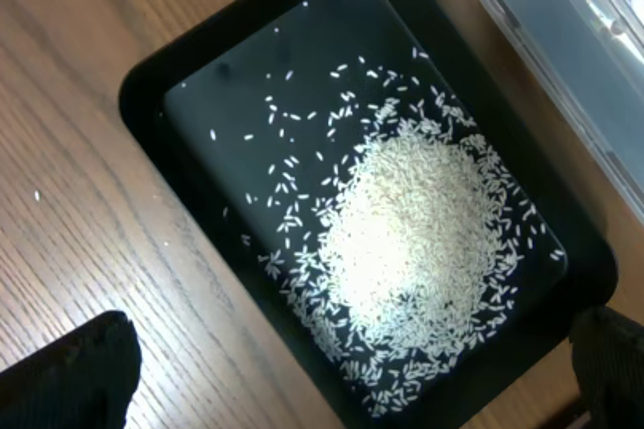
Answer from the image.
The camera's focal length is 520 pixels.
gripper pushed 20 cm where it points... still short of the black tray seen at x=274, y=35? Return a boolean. True
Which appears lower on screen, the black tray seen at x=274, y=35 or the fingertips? The fingertips.
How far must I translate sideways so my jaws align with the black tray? Left 4.9 cm.
